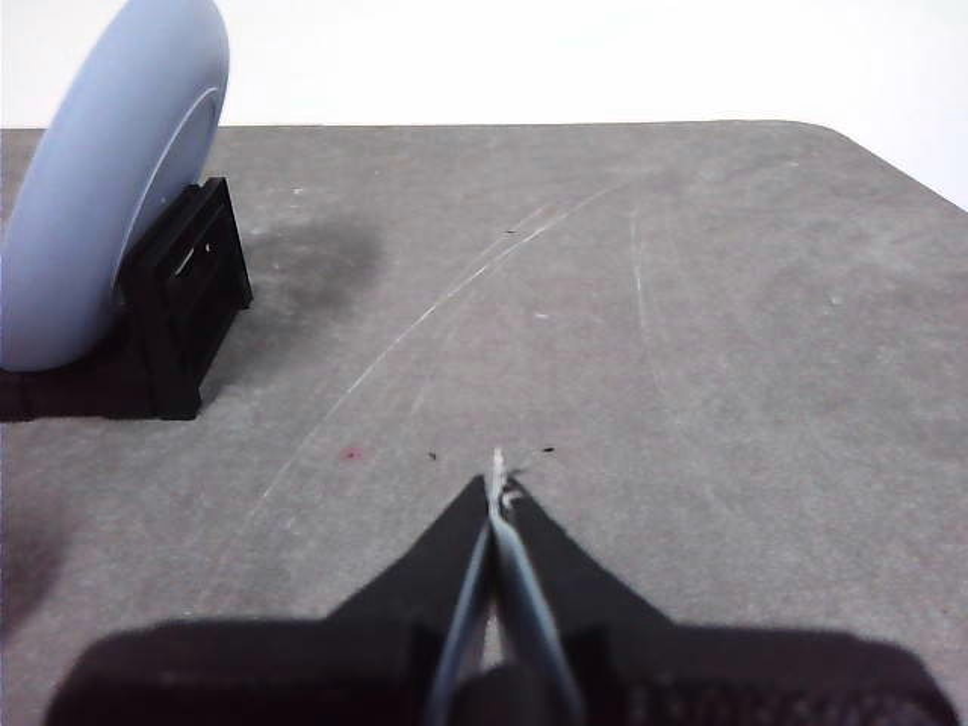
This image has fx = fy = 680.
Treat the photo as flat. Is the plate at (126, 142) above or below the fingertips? In the photo, the plate at (126, 142) is above the fingertips.
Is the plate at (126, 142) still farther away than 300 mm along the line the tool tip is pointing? Nope.
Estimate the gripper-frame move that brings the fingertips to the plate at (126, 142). It's 136 mm to the left, 56 mm up and 149 mm forward.
